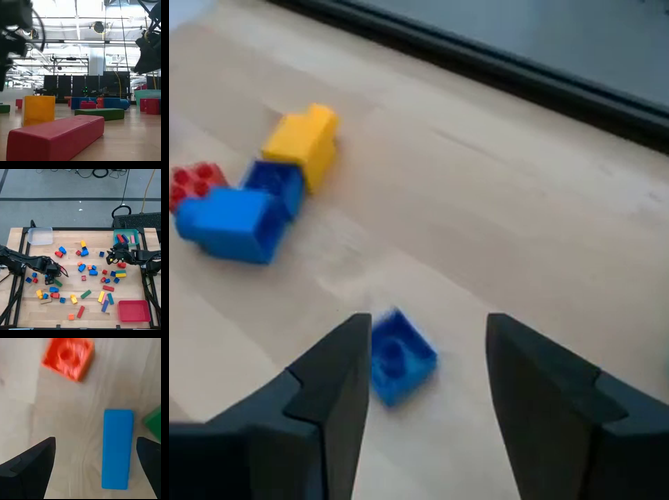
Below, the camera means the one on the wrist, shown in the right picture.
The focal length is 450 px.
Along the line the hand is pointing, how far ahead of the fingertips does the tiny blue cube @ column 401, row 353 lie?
The tiny blue cube @ column 401, row 353 is 84 mm ahead.
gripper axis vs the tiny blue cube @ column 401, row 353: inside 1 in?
no
